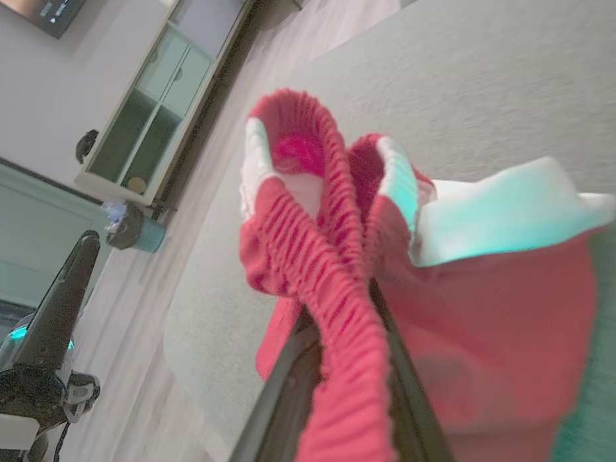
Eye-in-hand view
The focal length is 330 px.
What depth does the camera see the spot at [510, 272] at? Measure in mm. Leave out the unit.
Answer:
119
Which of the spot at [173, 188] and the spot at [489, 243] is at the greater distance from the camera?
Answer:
spot at [173, 188]
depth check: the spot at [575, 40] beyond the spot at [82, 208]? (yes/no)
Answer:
No.
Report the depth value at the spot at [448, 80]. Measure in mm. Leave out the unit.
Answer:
228
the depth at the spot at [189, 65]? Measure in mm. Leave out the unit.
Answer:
2114
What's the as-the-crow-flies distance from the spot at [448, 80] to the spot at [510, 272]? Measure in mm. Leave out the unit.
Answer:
165
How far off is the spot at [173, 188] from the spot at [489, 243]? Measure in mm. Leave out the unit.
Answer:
2529
